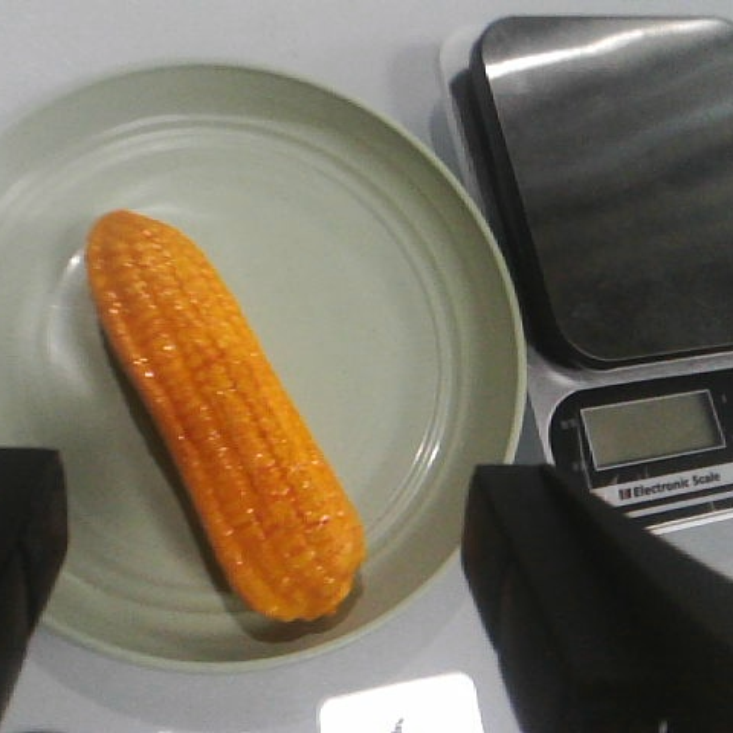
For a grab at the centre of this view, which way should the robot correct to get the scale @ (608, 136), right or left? Right
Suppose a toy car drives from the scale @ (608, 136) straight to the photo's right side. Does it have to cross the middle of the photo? No
